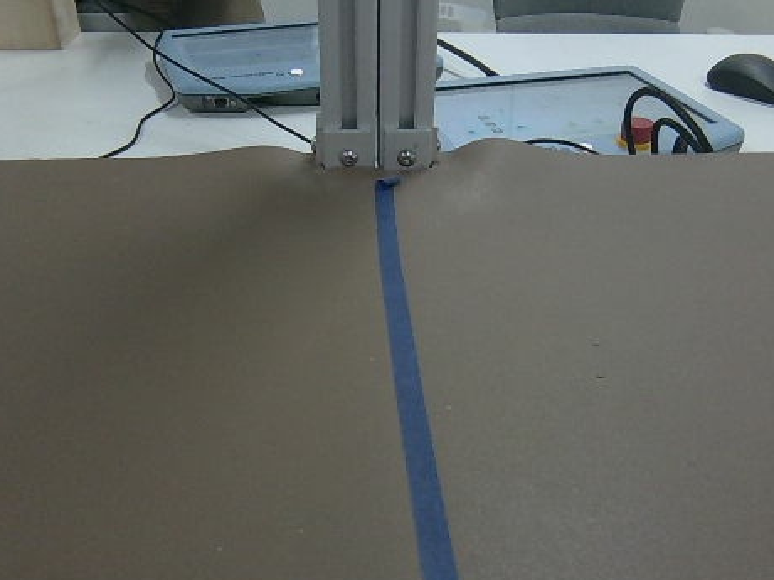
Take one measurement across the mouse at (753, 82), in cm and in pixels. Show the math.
Real span ≈ 4.9 cm
Endpoints: (749, 99), (760, 56)
Span in the image = sqrt((760 - 749)^2 + (99 - 56)^2) = 44 px
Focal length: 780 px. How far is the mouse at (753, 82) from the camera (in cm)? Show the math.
Depth = focal length * real span / span in the image = 780 * 4.9 / 44 = 86.9 cm
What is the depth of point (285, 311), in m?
0.324
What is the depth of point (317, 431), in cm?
26.6
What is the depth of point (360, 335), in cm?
31.2
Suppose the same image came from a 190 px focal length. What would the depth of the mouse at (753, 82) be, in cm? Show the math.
Depth = focal length * real span / span in the image = 190 * 4.9 / 44 = 21.2 cm
